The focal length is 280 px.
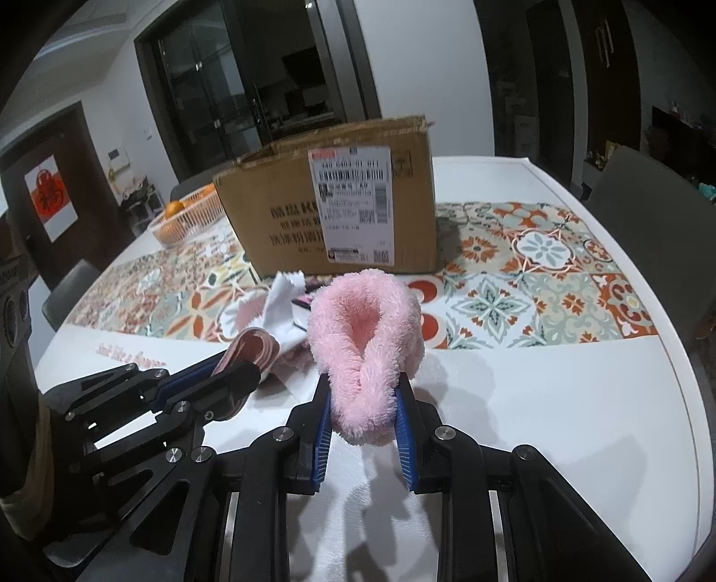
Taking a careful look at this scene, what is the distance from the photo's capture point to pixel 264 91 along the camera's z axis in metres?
2.739

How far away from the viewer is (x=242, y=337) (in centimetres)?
13.5

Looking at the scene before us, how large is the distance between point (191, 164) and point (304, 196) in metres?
2.108

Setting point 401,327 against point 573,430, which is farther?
point 573,430

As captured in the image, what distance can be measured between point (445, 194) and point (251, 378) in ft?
1.404

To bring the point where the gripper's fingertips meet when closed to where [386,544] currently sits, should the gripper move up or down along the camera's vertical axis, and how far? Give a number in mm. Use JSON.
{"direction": "down", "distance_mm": 106}

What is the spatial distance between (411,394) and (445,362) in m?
0.124

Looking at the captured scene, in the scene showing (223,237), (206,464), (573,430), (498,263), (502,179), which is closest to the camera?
(206,464)

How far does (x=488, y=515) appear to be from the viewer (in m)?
0.043

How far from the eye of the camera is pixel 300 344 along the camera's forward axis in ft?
0.713

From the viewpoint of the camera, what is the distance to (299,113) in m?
3.020

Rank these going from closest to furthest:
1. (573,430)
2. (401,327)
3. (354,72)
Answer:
(401,327)
(573,430)
(354,72)

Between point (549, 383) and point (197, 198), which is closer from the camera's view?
point (549, 383)

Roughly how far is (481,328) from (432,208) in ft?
0.376

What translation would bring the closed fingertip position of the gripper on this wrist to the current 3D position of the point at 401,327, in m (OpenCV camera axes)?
(0.016, -0.029, -0.012)

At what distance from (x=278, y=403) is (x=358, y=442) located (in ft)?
0.449

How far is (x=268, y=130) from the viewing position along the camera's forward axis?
1402 mm

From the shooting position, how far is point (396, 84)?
40.61 inches

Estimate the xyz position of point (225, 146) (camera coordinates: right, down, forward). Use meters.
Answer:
(-0.932, -1.111, 1.482)

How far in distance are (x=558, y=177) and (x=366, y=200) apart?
3170 millimetres

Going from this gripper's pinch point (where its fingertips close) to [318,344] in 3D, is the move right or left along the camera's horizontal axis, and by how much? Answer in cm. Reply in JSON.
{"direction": "left", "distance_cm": 2.0}

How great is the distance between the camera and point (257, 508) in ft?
0.152

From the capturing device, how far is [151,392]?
0.336ft

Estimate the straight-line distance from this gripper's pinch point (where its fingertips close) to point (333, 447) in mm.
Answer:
80

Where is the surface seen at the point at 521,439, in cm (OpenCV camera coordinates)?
(10.8, 8.9, 14.9)

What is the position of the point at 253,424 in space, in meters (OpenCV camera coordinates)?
(-0.089, 0.095, 0.200)
